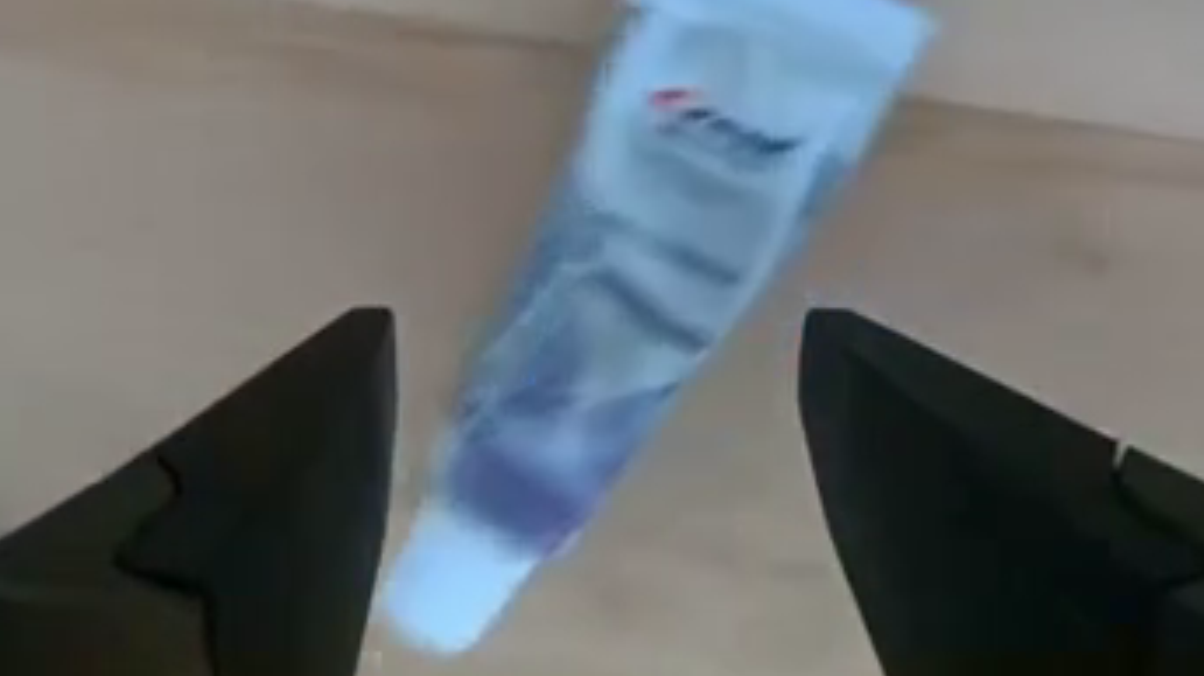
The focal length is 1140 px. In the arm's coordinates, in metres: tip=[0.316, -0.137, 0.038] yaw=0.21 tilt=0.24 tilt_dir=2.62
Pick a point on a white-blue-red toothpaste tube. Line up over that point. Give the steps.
White-blue-red toothpaste tube: pixel (631, 246)
Spot straight below the gripper: (630, 289)
Error right in the image ≈ 0.000 m
Error up in the image ≈ 0.005 m
Image right, in the arm's axes = (cos(yaw), sin(yaw)) = (cos(0.21), sin(0.21)) = (0.978, 0.208)
Image up, in the arm's axes = (-sin(yaw), cos(yaw)) = (-0.208, 0.978)
Move = error right × image right + error up × image up = 0.000 × (0.978, 0.208) + 0.005 × (-0.208, 0.978) = (-0.001, 0.005) m
Target = tip + move = (0.316, -0.137) + (-0.001, 0.005) = (0.315, -0.132) m
Length of the move = √((-0.001)² + 0.005²) = 0.005 m
Lined up before the move (within 0.02 m)? 0.005 < 0.02, so yes
